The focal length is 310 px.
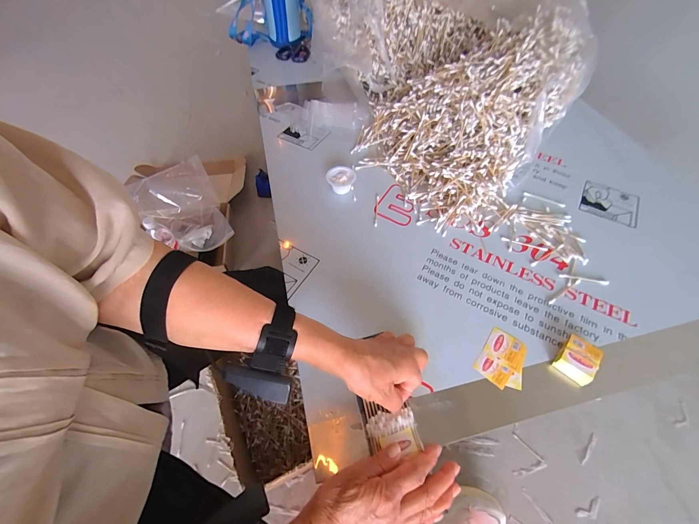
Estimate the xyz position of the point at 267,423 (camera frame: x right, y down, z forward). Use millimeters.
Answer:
(-191, 375, 715)

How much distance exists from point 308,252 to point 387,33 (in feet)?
1.787

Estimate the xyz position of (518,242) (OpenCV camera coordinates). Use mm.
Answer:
(285, -33, 519)

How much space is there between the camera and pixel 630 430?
761 millimetres

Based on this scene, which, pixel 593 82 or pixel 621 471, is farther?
pixel 593 82

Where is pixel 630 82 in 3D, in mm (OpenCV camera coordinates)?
(758, -485, 831)

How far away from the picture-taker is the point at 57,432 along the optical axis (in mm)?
195

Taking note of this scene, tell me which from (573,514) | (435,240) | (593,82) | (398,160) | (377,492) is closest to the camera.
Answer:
(377,492)

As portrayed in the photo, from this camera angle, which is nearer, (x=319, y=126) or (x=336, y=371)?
(x=336, y=371)

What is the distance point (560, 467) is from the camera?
0.721 metres

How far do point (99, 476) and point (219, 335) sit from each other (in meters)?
0.136

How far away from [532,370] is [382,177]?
0.405 m

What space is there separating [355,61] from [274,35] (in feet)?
1.362

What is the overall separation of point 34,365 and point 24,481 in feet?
0.215

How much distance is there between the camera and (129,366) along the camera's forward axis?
302mm

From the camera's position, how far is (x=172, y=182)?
41.49 inches

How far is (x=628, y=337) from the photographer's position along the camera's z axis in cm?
42.8

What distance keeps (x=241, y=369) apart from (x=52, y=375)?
0.151m

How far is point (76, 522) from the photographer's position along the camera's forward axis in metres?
0.234

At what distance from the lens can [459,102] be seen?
0.546 metres

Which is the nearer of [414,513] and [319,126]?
[414,513]

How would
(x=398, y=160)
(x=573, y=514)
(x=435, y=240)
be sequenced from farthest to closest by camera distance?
(x=573, y=514) → (x=398, y=160) → (x=435, y=240)

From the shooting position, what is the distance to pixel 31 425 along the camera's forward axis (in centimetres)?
17.2
